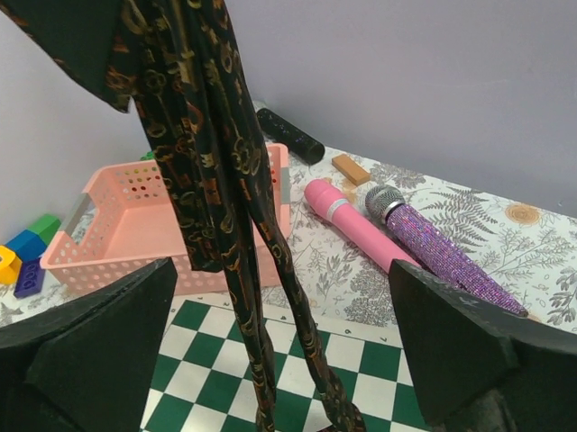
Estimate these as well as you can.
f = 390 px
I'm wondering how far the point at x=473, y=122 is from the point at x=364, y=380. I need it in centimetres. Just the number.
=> 38.3
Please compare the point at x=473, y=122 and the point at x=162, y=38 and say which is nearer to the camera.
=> point at x=162, y=38
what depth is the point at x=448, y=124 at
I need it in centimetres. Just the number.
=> 56.6
